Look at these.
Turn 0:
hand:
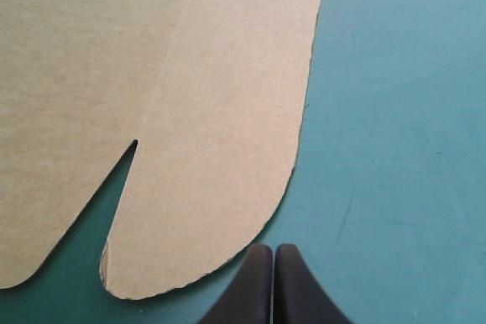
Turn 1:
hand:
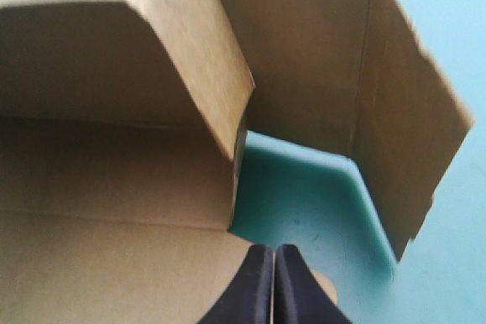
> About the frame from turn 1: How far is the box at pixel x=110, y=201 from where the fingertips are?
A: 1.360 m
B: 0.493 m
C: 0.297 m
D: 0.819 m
C
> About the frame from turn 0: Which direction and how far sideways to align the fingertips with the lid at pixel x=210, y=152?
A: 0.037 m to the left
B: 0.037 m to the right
A
